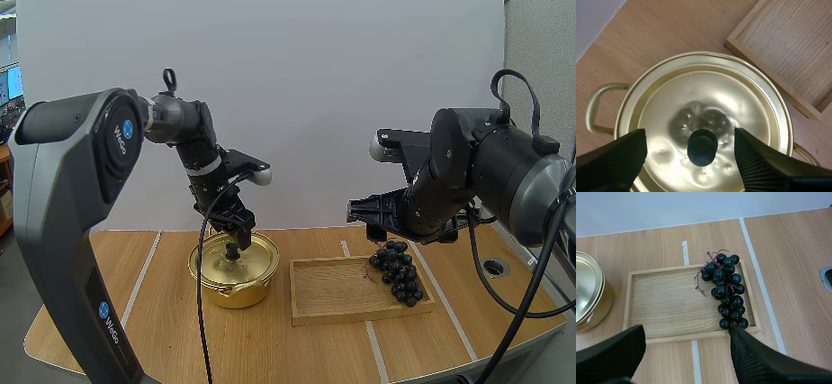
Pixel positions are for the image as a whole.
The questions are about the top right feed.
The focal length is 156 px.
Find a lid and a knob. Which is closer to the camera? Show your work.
Lid: at (708, 96), depth ≈ 14.9 cm
Knob: at (702, 147), depth ≈ 12.2 cm
Comparison: 12.2 < 14.9
Closer: knob
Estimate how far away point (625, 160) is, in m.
0.088
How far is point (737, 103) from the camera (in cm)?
14.9
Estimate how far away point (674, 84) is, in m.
0.151
